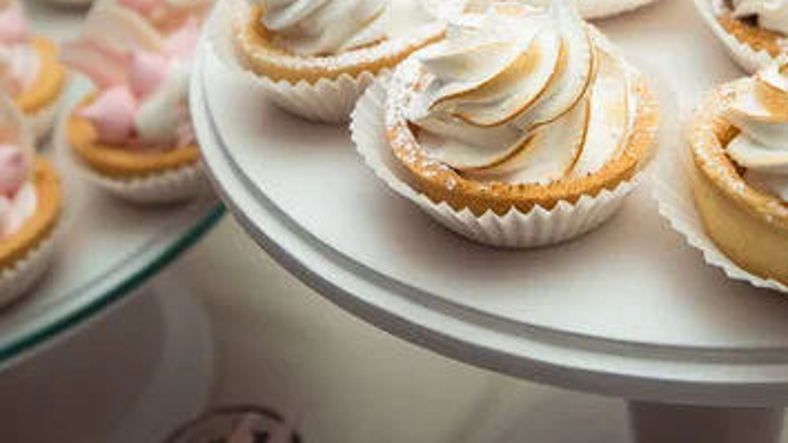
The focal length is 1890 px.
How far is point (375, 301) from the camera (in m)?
0.475
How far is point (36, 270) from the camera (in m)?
0.619
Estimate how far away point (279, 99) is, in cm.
55.1
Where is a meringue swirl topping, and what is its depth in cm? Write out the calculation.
Location: (521, 94)
Edges: (408, 99), (633, 96)
Span in pixels = √((633 − 408)² + (99 − 96)²) = 225 px
Physical span ≈ 6.0 cm
Distance = focal length × physical span / span in pixels = 1890 × 6.0 / 225 = 50.4 cm
